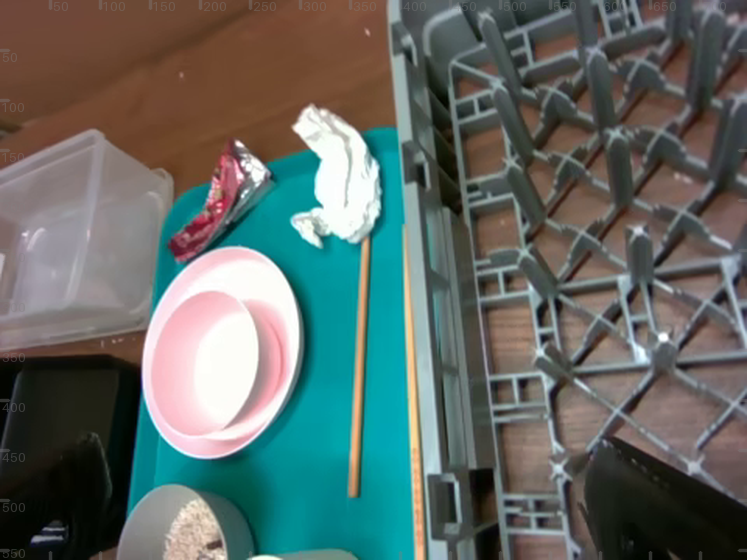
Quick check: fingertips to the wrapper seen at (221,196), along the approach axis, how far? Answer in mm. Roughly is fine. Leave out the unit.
417
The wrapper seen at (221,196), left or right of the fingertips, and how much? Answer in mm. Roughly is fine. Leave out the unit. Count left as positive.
+124
